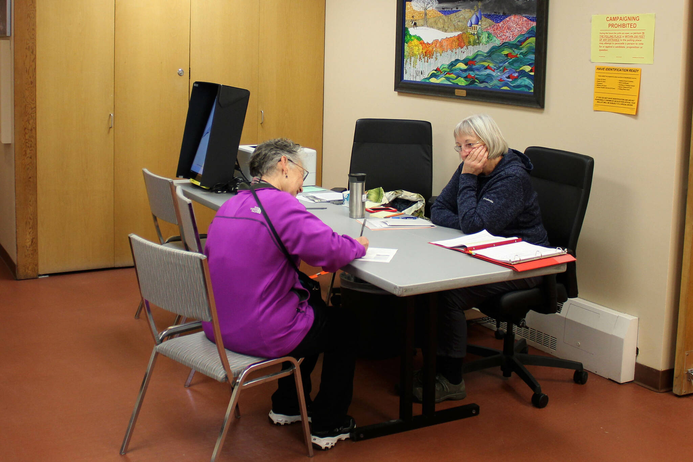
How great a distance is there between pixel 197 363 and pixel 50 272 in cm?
288

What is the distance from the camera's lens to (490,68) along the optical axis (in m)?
3.75

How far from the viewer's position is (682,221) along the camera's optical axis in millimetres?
2883

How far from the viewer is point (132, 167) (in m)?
4.73

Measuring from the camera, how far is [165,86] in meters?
4.73

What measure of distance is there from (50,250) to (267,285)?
292 cm

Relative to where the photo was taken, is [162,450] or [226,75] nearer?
[162,450]

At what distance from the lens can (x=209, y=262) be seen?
2223 millimetres

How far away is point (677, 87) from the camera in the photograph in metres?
2.78

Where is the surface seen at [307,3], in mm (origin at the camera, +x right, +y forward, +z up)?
(-306, 5199, 1768)

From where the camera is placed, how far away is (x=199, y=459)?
235cm

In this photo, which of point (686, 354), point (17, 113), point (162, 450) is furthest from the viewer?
point (17, 113)

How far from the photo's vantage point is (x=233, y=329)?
221 cm

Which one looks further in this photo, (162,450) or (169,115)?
(169,115)

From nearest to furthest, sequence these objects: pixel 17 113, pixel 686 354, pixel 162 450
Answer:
pixel 162 450, pixel 686 354, pixel 17 113

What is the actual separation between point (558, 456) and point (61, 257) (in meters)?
3.53

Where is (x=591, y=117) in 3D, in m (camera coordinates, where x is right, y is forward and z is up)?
(1.16, 3.18, 0.54)

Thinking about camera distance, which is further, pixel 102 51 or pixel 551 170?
pixel 102 51

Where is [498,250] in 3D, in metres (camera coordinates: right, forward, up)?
(0.57, 2.49, -0.07)

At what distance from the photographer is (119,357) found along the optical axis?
3254 millimetres

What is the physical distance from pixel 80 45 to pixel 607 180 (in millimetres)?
3370

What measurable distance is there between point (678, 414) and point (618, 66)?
1.53m

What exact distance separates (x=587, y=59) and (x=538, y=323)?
4.41 ft
